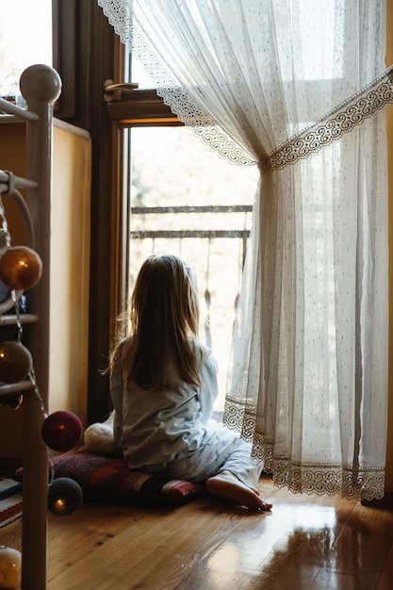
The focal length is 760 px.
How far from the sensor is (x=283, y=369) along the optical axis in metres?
1.92

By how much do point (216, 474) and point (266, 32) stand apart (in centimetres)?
121

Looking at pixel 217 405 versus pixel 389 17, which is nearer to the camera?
pixel 389 17

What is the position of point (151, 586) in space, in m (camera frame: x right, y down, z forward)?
(-0.09, 0.55, 1.44)

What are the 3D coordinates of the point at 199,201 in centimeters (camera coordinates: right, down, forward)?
(1, -31, 248)

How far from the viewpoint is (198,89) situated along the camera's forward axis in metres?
1.97

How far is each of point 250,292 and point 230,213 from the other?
1.71ft

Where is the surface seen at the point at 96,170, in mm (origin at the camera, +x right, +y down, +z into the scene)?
(-334, -417, 2529)

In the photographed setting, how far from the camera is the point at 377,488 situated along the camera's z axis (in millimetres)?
1865

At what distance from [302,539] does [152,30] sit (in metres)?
1.33

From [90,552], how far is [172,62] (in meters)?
1.22

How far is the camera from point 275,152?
1.92 metres

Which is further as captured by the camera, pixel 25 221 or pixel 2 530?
pixel 2 530

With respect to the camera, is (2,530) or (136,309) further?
(136,309)

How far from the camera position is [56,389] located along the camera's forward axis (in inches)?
93.6

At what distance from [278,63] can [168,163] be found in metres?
0.70

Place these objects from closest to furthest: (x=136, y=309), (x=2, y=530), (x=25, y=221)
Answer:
(x=25, y=221), (x=2, y=530), (x=136, y=309)

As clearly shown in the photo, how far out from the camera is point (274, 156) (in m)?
1.93

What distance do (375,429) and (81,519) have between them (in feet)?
2.52

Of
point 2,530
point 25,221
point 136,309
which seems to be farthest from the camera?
point 136,309

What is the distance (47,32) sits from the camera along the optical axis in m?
2.53

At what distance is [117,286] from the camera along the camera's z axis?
2.51 m

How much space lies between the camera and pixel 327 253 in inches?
74.8
